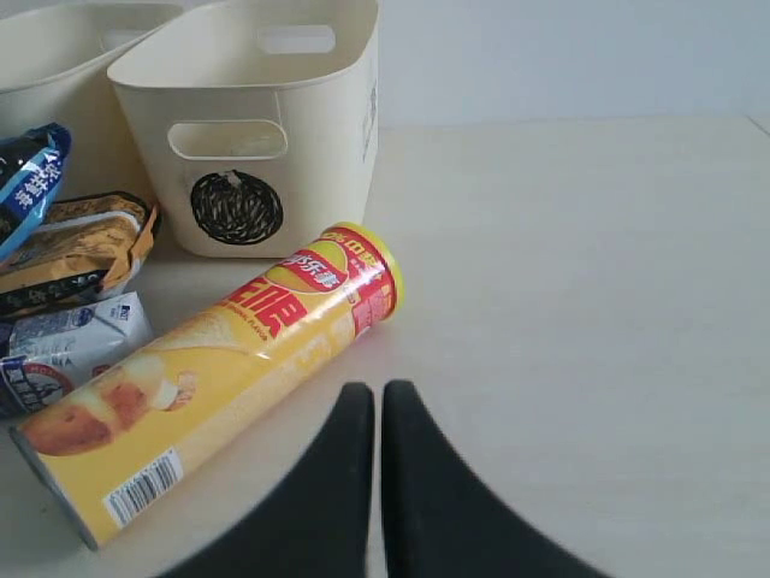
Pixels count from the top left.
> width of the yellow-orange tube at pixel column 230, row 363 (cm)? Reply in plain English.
The physical width of the yellow-orange tube at pixel column 230, row 363 comes out to 6.1 centimeters.
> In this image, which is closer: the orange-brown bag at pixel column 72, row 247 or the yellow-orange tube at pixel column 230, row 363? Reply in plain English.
Weighing the orange-brown bag at pixel column 72, row 247 against the yellow-orange tube at pixel column 230, row 363 for camera distance, the nearer is the yellow-orange tube.
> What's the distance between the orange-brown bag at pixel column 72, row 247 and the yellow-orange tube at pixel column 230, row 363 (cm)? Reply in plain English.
The vector from the orange-brown bag at pixel column 72, row 247 to the yellow-orange tube at pixel column 230, row 363 has a length of 14.5 centimeters.
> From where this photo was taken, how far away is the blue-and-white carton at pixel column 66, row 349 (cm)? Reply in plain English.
Measured from the camera, the blue-and-white carton at pixel column 66, row 349 is 32.7 centimeters away.
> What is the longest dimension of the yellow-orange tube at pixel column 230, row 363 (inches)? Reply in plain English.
End to end, the yellow-orange tube at pixel column 230, row 363 spans about 8.1 inches.
